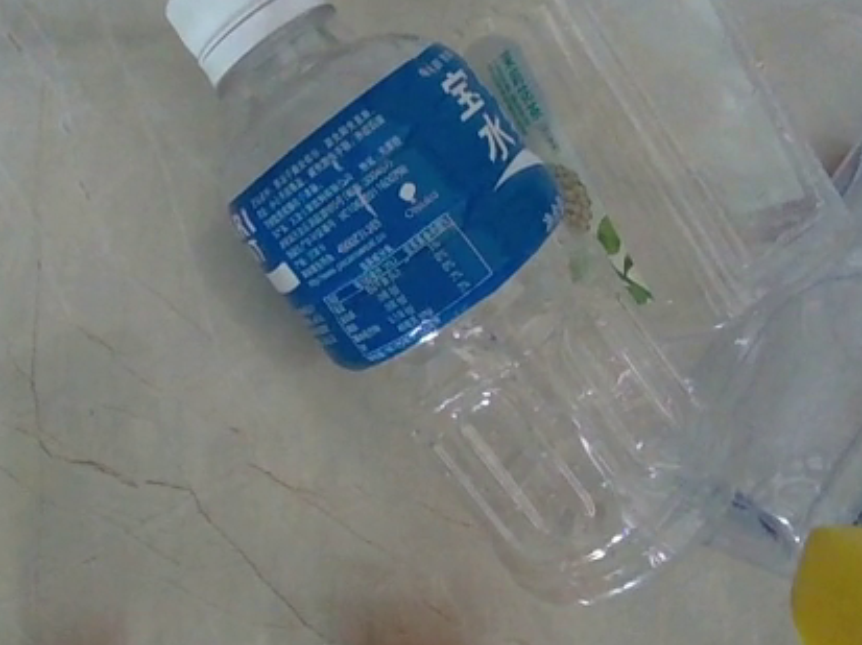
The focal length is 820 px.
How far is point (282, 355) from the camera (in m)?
0.207
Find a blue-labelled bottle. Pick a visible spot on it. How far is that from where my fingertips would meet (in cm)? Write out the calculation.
Where the fingertips would meet: at (383, 573), depth ≈ 9.3 cm
Blue-labelled bottle: at (399, 209), depth ≈ 15.6 cm
Forward = object depth - fingertip depth = 15.6 - 9.3 = 6.3 cm
Right of the fingertips ≈ 0.4 cm
Down from the fingertips ≈ -4.5 cm
Straight-line distance = sqrt(forward^2 + right^2 + down^2) = sqrt(6.3^2 + 0.4^2 + (-4.5)^2) = 7.8 cm
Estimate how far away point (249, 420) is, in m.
0.202
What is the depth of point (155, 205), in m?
0.201
